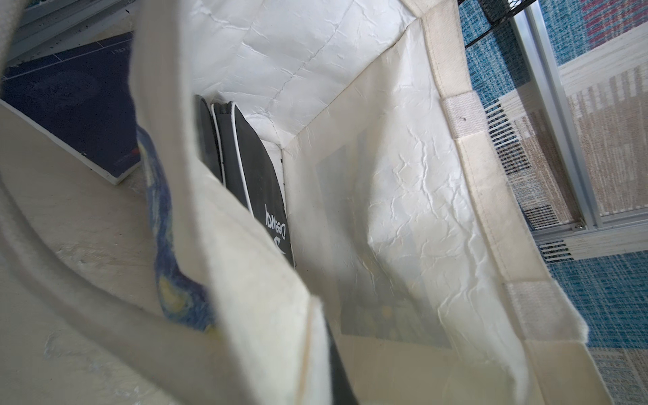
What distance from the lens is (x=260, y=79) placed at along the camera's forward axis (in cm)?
22.6

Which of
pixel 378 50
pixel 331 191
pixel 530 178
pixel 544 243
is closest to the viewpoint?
pixel 378 50

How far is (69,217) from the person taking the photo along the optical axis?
21.2 centimetres

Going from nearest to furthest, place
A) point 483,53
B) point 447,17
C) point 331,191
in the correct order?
point 447,17
point 331,191
point 483,53

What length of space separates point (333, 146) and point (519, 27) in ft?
1.195

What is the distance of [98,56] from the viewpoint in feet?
0.874

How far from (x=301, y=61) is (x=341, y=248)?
0.684ft

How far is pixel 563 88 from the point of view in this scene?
1.355ft

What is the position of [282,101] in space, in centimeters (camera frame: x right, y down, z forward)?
(-3.8, -10.8, 27.1)

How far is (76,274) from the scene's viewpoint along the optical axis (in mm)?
202

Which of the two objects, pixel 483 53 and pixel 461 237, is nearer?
pixel 461 237

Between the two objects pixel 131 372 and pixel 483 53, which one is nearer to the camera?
pixel 131 372

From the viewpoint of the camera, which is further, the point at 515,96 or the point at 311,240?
the point at 515,96

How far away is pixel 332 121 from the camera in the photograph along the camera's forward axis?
0.293m

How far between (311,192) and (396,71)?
181mm

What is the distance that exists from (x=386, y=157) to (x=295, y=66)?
127mm

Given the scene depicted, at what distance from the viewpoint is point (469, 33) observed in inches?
16.26

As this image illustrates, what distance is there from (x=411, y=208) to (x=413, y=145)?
59 millimetres

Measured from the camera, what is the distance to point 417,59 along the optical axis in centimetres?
20.0

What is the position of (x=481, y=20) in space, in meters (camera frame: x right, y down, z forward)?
(0.292, -0.289, 0.393)

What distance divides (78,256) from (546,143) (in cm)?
85.8

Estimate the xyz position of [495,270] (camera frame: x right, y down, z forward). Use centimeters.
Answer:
(14.6, 5.5, 18.2)

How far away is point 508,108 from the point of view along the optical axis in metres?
0.497
